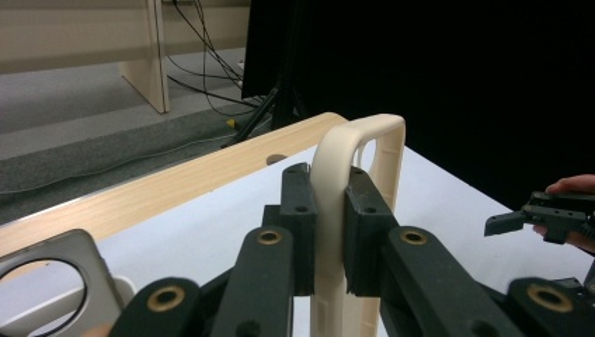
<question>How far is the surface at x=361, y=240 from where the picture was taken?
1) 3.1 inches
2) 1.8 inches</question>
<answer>1)</answer>
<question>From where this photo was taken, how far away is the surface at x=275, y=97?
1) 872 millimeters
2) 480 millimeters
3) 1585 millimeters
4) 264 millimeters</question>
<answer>3)</answer>
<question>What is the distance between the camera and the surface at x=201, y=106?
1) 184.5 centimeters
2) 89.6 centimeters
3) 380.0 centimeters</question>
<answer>1)</answer>
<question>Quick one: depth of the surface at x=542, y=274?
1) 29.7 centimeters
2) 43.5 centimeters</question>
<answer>2)</answer>
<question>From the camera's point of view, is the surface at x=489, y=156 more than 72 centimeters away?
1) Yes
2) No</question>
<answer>1)</answer>
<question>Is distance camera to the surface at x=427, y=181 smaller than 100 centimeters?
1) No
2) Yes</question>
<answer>2)</answer>
